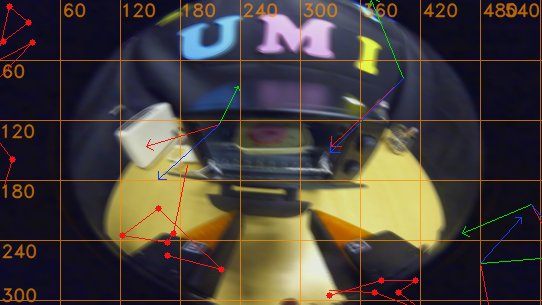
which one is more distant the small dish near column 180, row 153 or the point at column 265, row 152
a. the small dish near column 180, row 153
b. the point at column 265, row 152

a. the small dish near column 180, row 153

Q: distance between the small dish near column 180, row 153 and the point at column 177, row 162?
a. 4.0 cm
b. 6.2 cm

a. 4.0 cm

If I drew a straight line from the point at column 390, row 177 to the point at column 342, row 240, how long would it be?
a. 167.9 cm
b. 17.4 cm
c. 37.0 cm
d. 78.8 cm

c. 37.0 cm

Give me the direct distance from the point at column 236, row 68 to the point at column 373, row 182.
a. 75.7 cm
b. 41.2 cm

a. 75.7 cm

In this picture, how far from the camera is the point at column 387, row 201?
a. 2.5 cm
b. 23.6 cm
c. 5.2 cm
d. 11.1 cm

b. 23.6 cm

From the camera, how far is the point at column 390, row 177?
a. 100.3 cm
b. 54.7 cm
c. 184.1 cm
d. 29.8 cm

d. 29.8 cm

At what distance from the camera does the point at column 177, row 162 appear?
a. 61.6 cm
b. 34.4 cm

b. 34.4 cm

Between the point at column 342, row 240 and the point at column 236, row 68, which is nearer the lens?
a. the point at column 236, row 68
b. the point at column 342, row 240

b. the point at column 342, row 240

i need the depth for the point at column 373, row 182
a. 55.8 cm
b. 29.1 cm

b. 29.1 cm

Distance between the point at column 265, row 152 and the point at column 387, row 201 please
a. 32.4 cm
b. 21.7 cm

a. 32.4 cm

